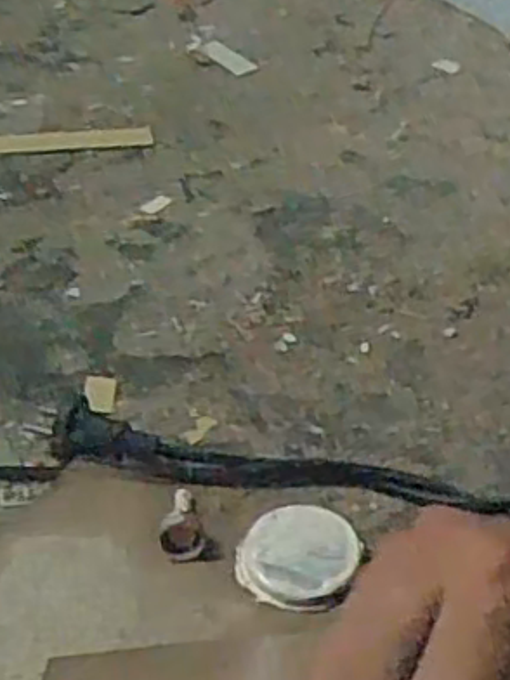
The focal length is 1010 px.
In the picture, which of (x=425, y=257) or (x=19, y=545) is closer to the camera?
(x=19, y=545)

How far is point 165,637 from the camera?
0.447 m

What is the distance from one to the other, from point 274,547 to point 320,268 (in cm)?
22.1

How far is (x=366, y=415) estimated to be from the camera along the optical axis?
1.840 feet

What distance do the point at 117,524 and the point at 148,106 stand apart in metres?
0.389

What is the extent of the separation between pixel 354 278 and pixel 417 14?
401 mm

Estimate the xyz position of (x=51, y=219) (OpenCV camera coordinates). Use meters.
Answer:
(-0.131, -0.077, 0.659)

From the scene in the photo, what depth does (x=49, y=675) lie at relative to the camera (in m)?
0.431

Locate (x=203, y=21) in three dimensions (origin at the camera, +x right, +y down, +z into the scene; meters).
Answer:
(-0.044, -0.277, 0.892)

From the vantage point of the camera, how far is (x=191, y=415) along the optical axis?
55.3 centimetres

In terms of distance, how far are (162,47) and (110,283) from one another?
0.316m

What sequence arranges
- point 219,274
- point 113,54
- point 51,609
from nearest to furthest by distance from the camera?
1. point 51,609
2. point 219,274
3. point 113,54

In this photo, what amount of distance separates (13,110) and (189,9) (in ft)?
0.740

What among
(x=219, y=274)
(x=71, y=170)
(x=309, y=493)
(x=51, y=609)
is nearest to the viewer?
(x=51, y=609)

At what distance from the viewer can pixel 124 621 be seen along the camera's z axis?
45.4cm

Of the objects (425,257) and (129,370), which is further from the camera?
(425,257)

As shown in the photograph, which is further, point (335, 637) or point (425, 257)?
point (425, 257)

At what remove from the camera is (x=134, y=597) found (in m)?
0.464

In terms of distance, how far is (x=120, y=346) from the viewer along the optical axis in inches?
23.08

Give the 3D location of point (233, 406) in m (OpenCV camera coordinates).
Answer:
(-0.012, 0.037, 0.561)

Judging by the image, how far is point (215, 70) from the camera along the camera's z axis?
0.828 meters

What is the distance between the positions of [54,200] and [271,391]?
0.211 m

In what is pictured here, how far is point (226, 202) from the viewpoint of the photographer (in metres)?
0.687
